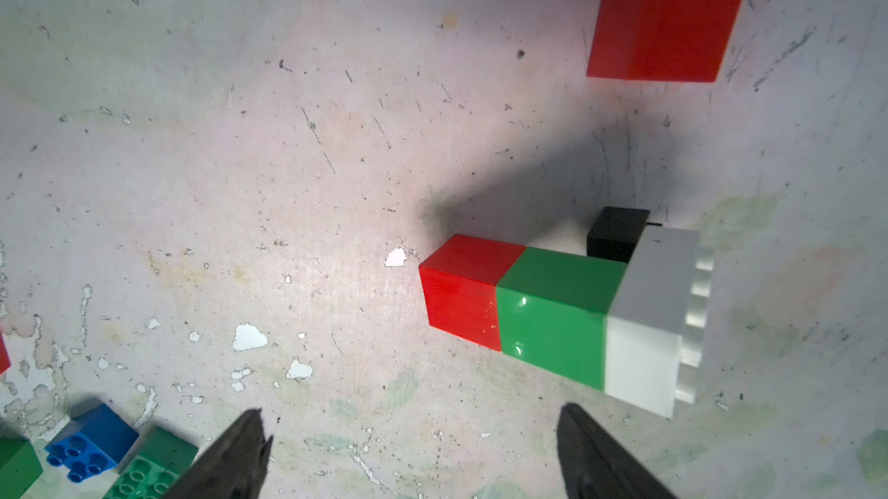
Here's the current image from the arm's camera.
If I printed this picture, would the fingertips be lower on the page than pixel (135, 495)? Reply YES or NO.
NO

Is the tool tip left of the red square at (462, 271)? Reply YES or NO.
YES

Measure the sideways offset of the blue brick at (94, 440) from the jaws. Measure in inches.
7.6 in left

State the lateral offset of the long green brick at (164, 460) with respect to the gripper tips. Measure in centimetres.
15.5 cm left

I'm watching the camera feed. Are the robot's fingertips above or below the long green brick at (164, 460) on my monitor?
above

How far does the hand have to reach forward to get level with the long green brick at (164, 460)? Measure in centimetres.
7.4 cm

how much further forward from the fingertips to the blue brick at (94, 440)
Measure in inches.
2.9 in

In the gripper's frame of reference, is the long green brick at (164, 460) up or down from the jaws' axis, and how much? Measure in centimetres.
14.2 cm down

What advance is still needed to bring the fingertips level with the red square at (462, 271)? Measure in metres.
0.052 m

